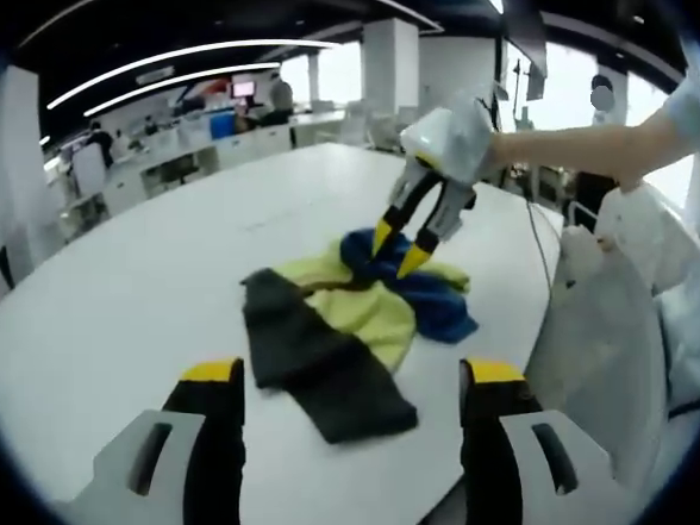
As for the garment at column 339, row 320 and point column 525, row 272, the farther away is point column 525, row 272.
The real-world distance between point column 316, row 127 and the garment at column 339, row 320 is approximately 294.6 cm.
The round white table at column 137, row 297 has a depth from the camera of 35.0 cm.
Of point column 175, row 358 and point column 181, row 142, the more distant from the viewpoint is point column 181, row 142.
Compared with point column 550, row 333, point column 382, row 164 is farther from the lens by 63.6 cm.
